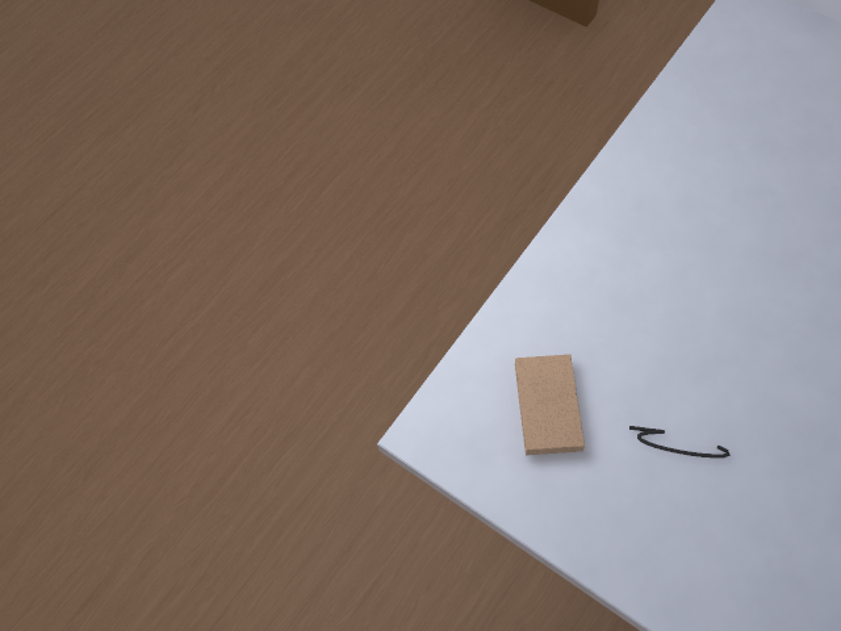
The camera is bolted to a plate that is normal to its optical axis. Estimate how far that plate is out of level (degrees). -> 27
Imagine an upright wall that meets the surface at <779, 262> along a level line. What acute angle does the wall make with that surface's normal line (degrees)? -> 0
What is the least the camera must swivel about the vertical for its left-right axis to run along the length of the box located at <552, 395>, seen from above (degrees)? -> 87
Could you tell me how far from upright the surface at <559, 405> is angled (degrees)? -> 90
